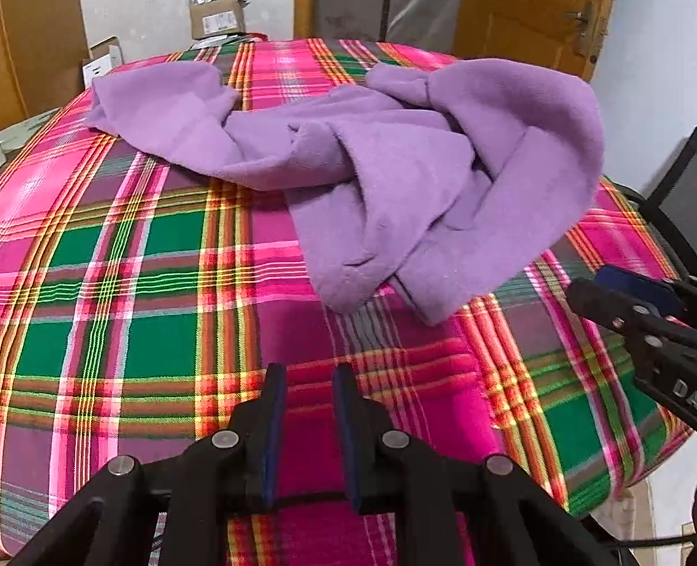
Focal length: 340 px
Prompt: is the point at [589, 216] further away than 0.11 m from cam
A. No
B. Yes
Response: B

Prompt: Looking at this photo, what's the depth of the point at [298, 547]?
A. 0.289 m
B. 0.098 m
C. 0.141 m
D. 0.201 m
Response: B

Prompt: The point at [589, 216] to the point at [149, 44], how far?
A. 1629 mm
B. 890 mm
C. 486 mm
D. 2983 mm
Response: A

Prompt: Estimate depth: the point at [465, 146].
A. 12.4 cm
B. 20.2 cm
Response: B

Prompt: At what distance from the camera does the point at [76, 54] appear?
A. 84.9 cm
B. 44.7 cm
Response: A

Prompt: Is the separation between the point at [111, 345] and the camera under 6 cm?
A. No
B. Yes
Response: A

